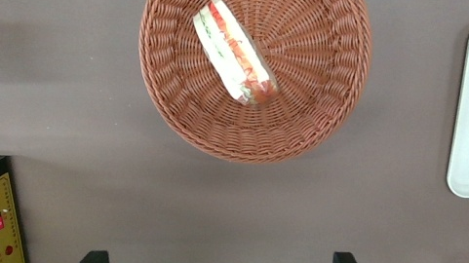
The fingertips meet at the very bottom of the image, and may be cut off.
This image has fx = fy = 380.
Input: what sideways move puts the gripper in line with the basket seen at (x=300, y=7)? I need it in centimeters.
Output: 7.9 to the right
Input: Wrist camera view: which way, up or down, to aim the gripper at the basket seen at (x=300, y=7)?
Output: up
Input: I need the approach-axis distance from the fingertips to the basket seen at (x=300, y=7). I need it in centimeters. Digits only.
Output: 37.0
